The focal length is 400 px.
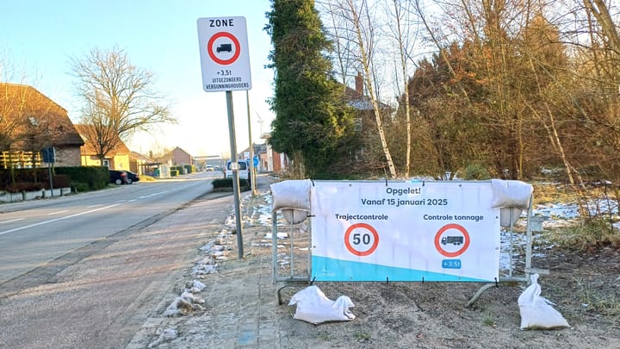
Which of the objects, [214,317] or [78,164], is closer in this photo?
[214,317]

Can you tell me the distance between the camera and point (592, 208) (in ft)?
21.0

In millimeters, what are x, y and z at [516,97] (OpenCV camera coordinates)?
(4352, -1617, 8398)

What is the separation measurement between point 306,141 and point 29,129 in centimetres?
1728

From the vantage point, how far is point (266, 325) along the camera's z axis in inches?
148

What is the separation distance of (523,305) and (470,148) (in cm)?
862

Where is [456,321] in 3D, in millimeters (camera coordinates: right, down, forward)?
(1368, 1372, 3707)

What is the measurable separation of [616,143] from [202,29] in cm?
626

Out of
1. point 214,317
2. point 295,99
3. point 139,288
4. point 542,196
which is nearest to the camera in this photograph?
point 214,317

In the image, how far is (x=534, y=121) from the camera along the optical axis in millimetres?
7020

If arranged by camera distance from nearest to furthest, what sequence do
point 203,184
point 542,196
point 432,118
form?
1. point 542,196
2. point 432,118
3. point 203,184

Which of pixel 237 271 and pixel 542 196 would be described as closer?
pixel 237 271

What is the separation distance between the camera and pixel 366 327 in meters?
3.64

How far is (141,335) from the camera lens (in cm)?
376

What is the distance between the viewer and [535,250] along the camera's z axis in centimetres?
624

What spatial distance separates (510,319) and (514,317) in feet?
0.23

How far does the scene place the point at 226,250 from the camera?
23.4ft

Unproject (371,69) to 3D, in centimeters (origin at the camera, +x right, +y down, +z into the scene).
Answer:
(216, -369, 1397)

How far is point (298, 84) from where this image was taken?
77.4 feet

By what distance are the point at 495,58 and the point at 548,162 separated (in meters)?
3.07

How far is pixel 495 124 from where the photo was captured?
28.7 ft

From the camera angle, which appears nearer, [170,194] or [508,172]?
[508,172]

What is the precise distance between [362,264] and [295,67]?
19346 mm
